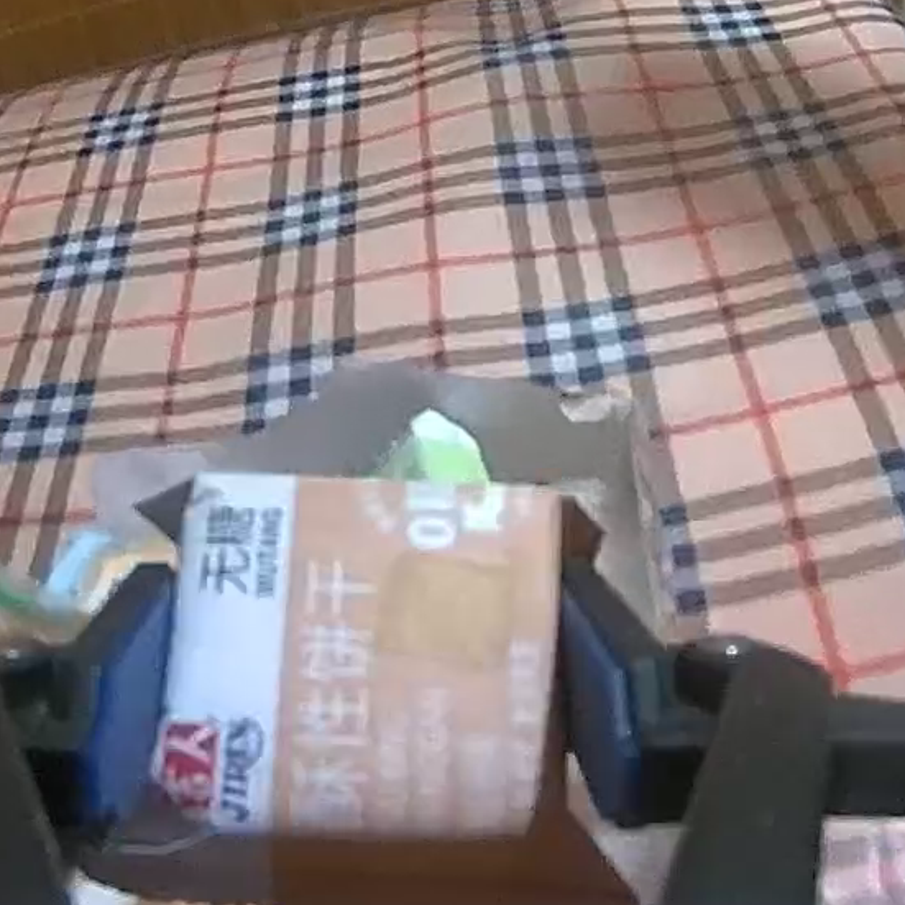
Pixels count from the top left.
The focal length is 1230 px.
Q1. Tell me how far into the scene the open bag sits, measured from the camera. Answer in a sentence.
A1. The open bag sits about 0.338 meters away.

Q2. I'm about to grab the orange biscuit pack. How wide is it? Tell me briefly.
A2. Looks like 0.037 meters.

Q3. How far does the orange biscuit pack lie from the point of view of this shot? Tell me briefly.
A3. Somewhere near 0.114 meters.

